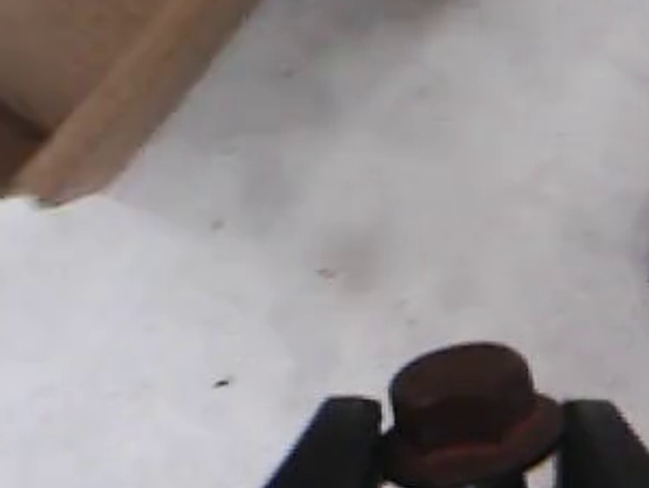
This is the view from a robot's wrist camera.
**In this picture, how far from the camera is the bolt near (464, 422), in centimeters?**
About 10.7cm from the camera.

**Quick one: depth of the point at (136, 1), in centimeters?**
It's roughly 20.8cm from the lens.

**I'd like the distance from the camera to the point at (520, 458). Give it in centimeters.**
Approximately 10.4cm.

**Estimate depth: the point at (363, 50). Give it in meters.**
I'd estimate 0.206m.

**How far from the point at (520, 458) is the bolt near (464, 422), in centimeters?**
About 0.7cm.

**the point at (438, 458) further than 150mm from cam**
no

